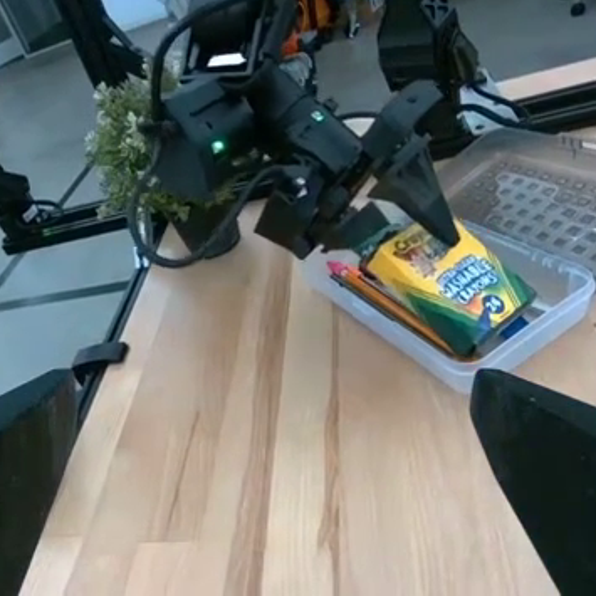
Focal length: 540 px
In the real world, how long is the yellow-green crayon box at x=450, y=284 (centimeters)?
11.4 centimeters or so.
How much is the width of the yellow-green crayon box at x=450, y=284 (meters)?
I'd estimate 0.075 meters.
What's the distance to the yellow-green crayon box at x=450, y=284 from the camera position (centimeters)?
I'd say 39.7 centimeters.
